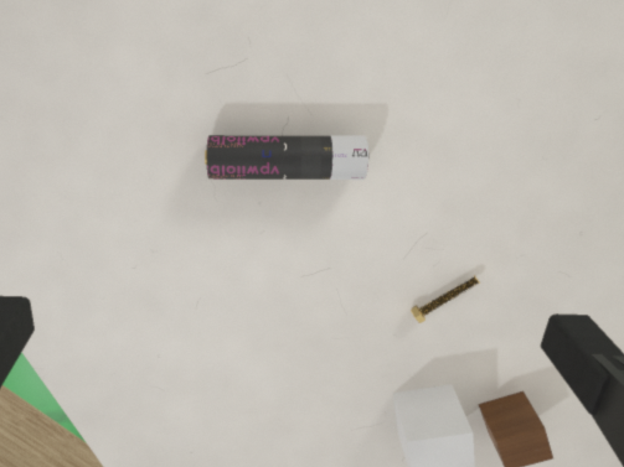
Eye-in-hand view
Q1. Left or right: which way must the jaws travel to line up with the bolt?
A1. right

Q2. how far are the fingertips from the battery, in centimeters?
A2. 10.7

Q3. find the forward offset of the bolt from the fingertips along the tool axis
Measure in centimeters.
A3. 12.1

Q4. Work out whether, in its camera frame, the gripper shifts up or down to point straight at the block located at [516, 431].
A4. down

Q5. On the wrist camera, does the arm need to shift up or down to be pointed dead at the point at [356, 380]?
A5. down

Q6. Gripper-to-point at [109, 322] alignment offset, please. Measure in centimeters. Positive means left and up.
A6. [8.1, -9.8]

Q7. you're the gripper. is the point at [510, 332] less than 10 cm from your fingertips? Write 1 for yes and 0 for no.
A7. 0

